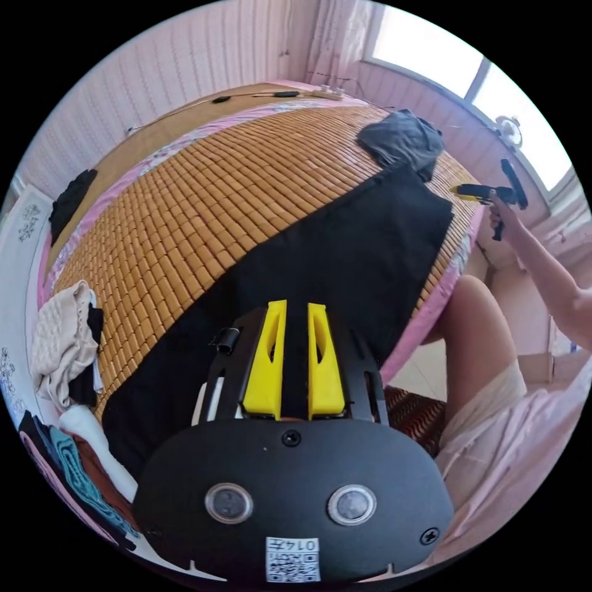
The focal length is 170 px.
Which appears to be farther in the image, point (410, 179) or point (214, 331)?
point (410, 179)

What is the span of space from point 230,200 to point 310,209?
184mm

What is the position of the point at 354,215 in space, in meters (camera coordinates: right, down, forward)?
(0.117, -0.179, 0.328)

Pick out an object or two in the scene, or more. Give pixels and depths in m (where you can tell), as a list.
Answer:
- bamboo mat (216, 185): 0.349 m
- beige garment (58, 345)
- black long pants (345, 246): 0.297 m

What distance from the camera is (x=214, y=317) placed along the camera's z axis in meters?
0.264

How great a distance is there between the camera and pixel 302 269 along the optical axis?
28.6cm

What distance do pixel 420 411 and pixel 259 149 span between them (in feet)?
2.993

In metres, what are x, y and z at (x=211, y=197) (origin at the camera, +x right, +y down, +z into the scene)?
(-0.206, -0.243, 0.336)

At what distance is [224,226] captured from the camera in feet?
1.042

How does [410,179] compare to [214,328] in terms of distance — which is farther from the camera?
[410,179]

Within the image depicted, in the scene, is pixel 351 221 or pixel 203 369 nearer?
pixel 203 369

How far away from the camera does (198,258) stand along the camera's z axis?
297 millimetres

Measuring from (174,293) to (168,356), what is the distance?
115mm

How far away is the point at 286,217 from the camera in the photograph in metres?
0.332

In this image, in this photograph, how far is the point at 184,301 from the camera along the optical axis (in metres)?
0.269

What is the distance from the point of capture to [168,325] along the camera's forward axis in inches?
10.07

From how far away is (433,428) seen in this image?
28.5cm

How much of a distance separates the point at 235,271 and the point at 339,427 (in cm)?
28.7
